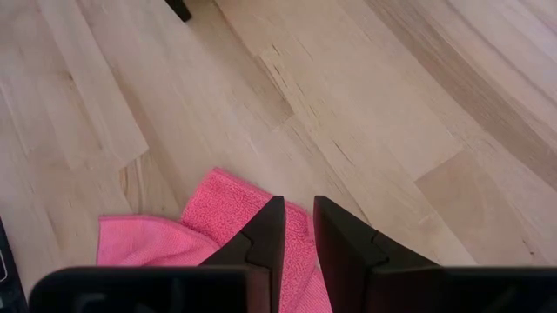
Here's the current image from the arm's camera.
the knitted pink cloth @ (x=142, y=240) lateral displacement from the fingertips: left by 13.0 cm
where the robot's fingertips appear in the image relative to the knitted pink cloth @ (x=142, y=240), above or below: above
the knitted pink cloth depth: 25.0 cm
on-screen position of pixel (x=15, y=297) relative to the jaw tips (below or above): below
